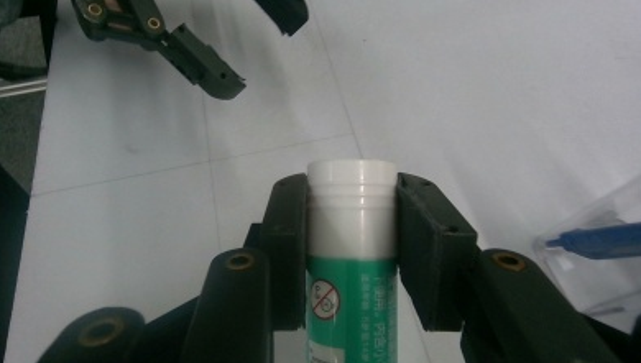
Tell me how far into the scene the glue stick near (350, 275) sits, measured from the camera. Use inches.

3.0

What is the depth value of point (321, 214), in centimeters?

8.3

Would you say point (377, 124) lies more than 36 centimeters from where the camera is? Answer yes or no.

no

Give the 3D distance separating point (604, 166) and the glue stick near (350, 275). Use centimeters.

22.4

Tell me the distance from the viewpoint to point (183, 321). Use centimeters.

6.5

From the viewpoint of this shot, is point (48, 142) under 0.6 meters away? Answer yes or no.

yes

